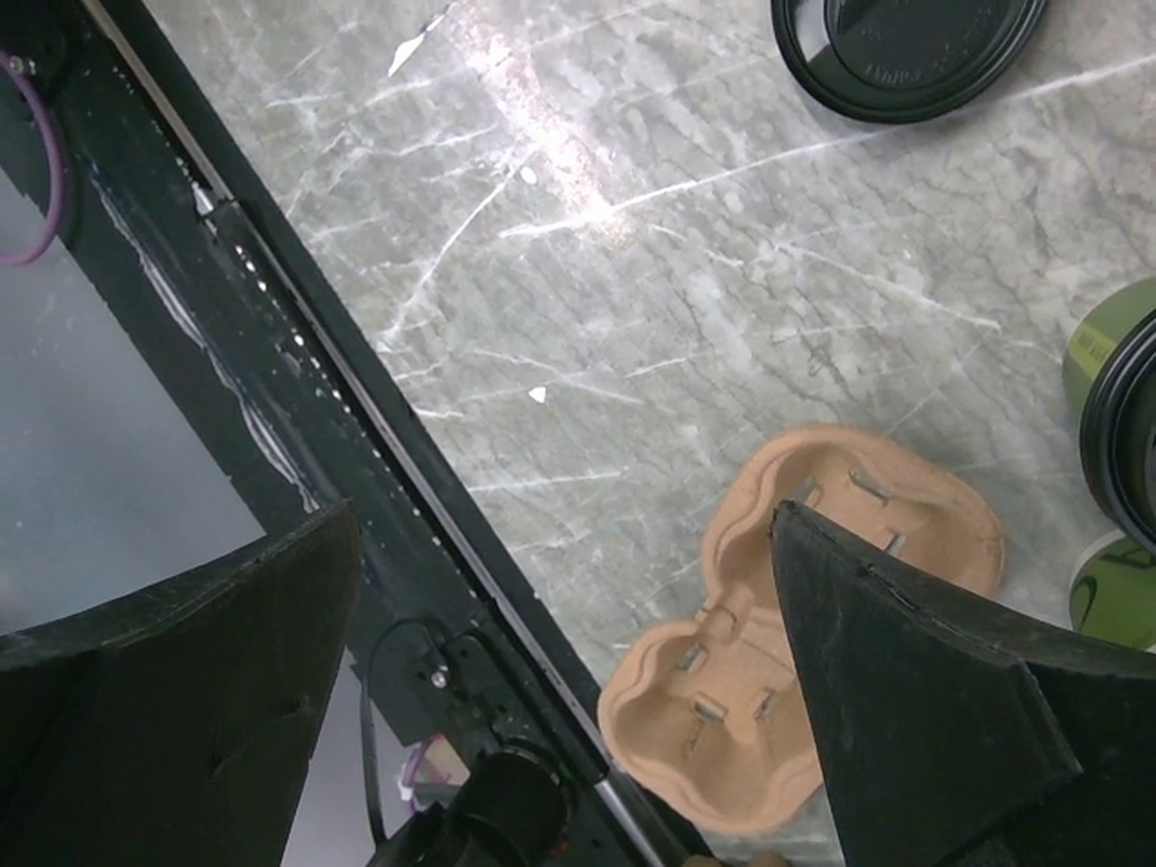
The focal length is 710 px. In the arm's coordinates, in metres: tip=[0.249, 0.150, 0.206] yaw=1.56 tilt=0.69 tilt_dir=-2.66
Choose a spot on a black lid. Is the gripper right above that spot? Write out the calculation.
Black lid: at (893, 62)
Going straight down, the gripper lands at: (741, 360)
Error right in the picture ≈ 0.053 m
Error up in the picture ≈ 0.118 m
Picture right, in the arm's axes = (cos(yaw), sin(yaw)) = (cos(1.56), sin(1.56)) = (0.011, 1.000)
Picture up, in the arm's axes = (-sin(yaw), cos(yaw)) = (-1.000, 0.011)
Move = error right * picture right + error up * picture up = 0.053 * (0.011, 1.000) + 0.118 * (-1.000, 0.011) = (-0.117, 0.054) m
Goal = tip + move = (0.249, 0.150) + (-0.117, 0.054) = (0.132, 0.204) m
Distance to move = sqrt((-0.117)^2 + 0.054^2) = 0.129 m
Lined up (within 0.02 m)? 0.129 >= 0.02, so no
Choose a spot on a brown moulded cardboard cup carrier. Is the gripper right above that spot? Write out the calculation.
Brown moulded cardboard cup carrier: at (699, 708)
Going straight down, the gripper lands at: (741, 360)
Error right in the picture ≈ -0.011 m
Error up in the picture ≈ -0.189 m
Picture right, in the arm's axes = (cos(yaw), sin(yaw)) = (cos(1.56), sin(1.56)) = (0.011, 1.000)
Picture up, in the arm's axes = (-sin(yaw), cos(yaw)) = (-1.000, 0.011)
Move = error right * picture right + error up * picture up = -0.011 * (0.011, 1.000) + (-0.189) * (-1.000, 0.011) = (0.189, -0.013) m
Goal = tip + move = (0.249, 0.150) + (0.189, -0.013) = (0.438, 0.137) m
Distance to move = sqrt(0.189^2 + (-0.013)^2) = 0.189 m
Lined up (within 0.02 m)? 0.189 >= 0.02, so no
